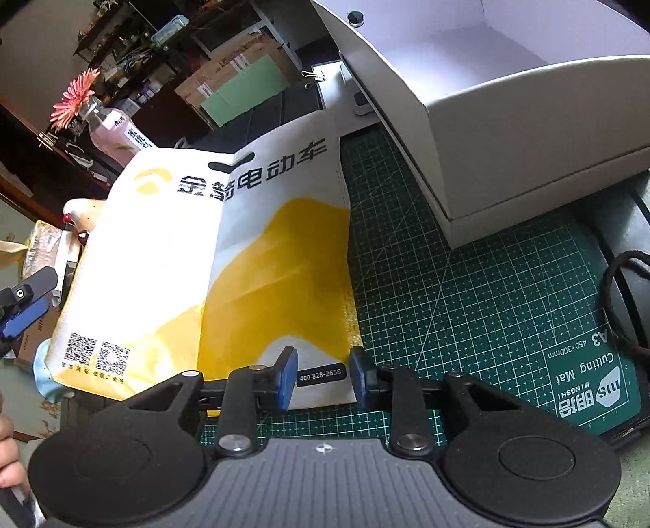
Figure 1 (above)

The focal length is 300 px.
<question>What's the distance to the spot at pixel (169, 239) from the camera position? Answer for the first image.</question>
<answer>Approx. 27.4 centimeters.</answer>
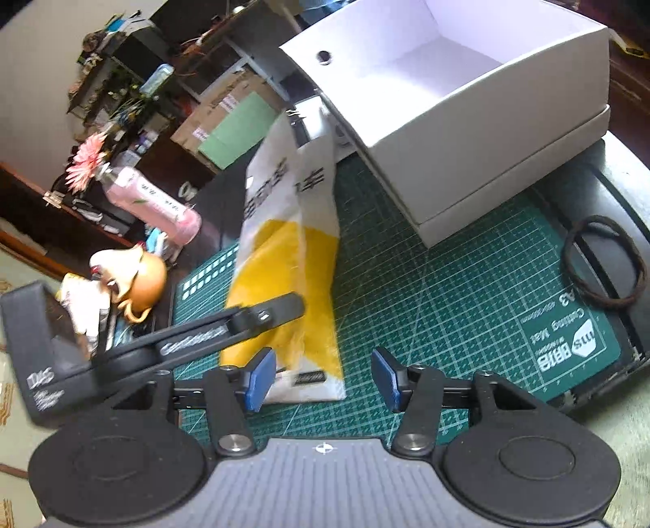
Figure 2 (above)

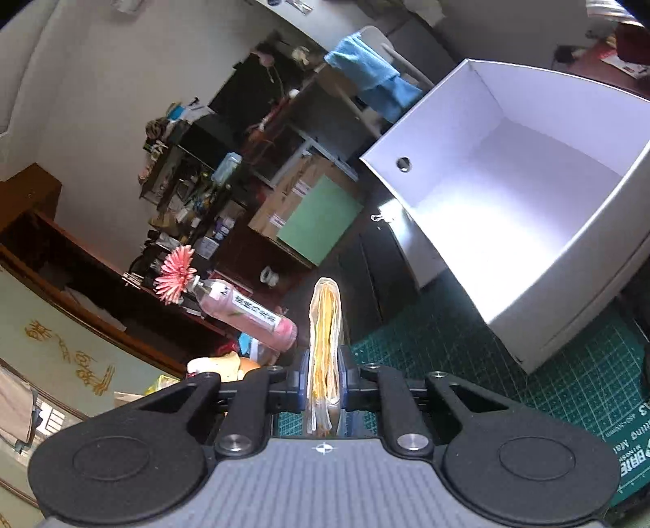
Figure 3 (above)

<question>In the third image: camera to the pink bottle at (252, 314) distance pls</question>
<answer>Approx. 48.9 centimeters.</answer>
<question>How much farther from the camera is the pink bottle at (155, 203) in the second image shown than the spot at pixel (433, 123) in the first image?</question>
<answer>31.6 centimeters.</answer>
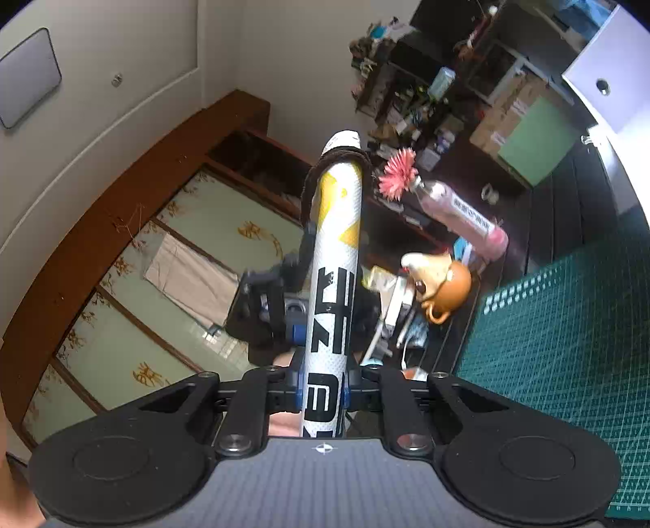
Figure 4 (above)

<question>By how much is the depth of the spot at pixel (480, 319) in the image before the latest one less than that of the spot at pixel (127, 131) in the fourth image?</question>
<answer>149.7 centimeters.</answer>
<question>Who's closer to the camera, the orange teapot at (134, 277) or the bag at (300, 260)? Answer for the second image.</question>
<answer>The bag.</answer>
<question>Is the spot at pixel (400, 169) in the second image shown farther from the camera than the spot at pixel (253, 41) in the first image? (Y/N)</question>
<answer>N.</answer>
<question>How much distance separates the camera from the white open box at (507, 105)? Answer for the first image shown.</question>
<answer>Approx. 8.8 centimeters.</answer>
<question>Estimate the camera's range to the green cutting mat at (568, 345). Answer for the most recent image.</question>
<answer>Approx. 22.8 centimeters.</answer>
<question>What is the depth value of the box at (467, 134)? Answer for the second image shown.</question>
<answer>Approx. 14.1 centimeters.</answer>
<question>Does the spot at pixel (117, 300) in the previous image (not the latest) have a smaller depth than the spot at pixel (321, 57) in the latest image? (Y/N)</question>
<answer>N.</answer>
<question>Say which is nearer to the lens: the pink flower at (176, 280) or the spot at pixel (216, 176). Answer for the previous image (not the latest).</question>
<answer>The pink flower at (176, 280).</answer>
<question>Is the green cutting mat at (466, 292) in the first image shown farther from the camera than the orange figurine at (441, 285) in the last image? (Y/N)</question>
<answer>N.</answer>
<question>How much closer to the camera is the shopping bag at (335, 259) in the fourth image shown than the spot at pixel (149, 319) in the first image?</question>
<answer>11.9 centimeters.</answer>
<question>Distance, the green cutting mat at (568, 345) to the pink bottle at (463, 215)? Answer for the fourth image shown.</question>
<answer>Approx. 30.0 centimeters.</answer>
